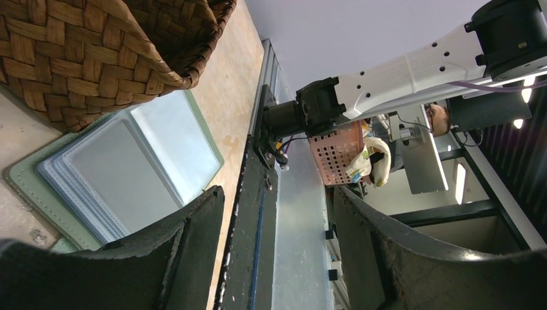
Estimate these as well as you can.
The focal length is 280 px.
- If we only count the gripper's forward direction, how far is the basket at x=97, y=55 from the fingertips? No need to be exact. Write numbers in words.
- Thirty millimetres
- Side offset from my fingertips to the basket at x=97, y=55? No need to be exact. Write numbers in words.
- Eighty millimetres left
